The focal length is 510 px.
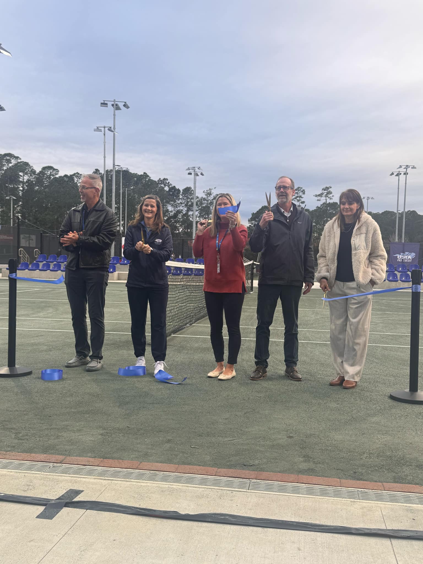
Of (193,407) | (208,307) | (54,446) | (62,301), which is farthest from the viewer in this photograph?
(62,301)

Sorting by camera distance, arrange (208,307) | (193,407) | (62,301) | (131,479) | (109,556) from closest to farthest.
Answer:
(109,556)
(131,479)
(193,407)
(208,307)
(62,301)

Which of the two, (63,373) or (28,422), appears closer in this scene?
(28,422)

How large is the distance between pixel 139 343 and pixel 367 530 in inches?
146

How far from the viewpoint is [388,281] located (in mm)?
26750

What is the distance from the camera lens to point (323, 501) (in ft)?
8.28

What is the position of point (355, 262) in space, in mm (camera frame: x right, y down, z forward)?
(1363, -184, 4840)

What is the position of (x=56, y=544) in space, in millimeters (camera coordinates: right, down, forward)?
(-636, 1075, 2094)

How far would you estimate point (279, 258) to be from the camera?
5.11m

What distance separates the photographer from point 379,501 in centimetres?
257

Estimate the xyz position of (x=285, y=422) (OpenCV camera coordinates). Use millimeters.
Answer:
(559, 1066, 3875)

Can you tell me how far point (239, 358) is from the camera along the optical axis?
654cm

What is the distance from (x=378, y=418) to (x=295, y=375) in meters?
1.32

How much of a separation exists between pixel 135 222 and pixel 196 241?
0.71m

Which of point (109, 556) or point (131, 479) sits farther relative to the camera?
point (131, 479)

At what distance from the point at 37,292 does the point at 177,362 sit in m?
13.9

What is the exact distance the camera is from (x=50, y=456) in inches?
122

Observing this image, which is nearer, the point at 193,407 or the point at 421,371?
the point at 193,407

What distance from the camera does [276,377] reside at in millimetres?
5391

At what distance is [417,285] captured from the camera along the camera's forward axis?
4.44 meters

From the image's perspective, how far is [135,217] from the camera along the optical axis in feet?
18.2

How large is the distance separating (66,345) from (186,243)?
31.4 m

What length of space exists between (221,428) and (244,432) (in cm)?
18
